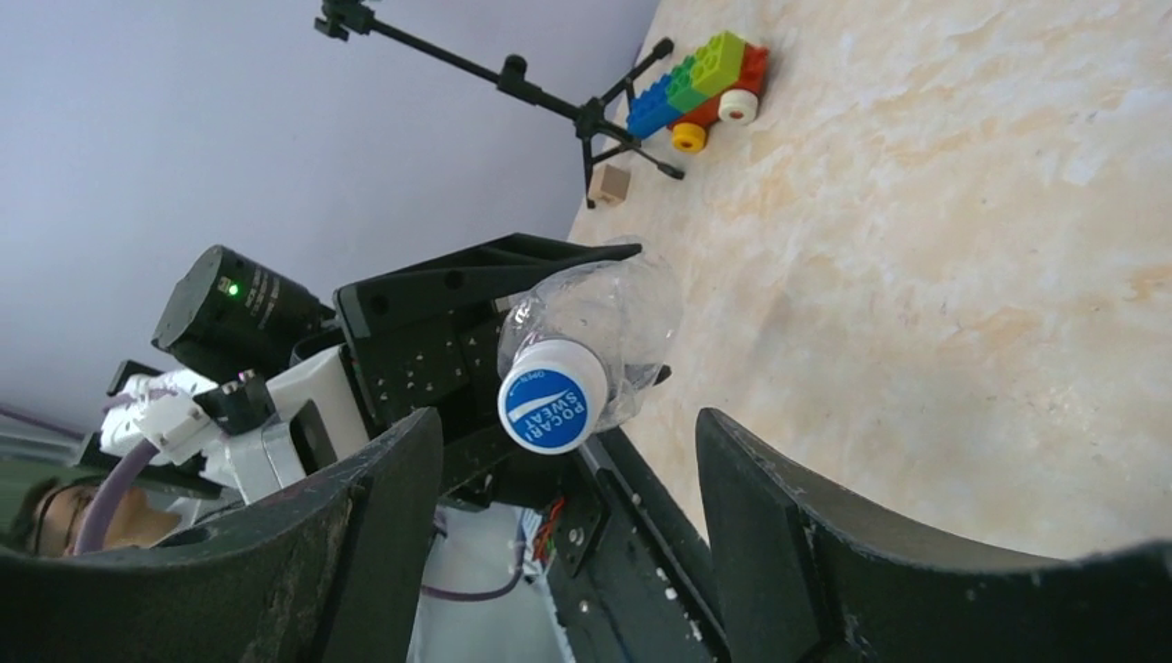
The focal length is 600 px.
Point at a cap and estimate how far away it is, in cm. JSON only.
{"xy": [550, 399], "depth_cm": 17.3}
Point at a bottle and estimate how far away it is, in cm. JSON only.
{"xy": [588, 330], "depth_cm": 20.9}
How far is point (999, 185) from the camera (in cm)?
25.5
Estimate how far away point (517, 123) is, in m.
0.729
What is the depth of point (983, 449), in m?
0.232
